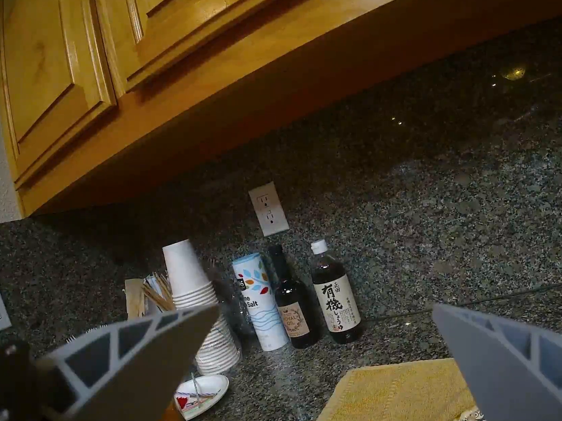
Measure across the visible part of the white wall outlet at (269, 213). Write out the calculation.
Real size ~ 11.0 cm
Edge pixels: (260, 186), (276, 232)
Apparent size = sqrt((276 - 260)**2 + (232 - 186)**2) = 49 px
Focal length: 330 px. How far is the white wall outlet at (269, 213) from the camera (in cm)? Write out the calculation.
Distance from the camera = focal length * real size / apparent size = 330 * 11.0 / 49 = 74.1 cm
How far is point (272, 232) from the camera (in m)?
0.744
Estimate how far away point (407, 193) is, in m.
0.626
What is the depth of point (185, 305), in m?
0.665
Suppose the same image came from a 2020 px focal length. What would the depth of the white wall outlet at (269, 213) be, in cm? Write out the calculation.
Distance from the camera = focal length * real size / apparent size = 2020 * 11.0 / 49 = 453.5 cm
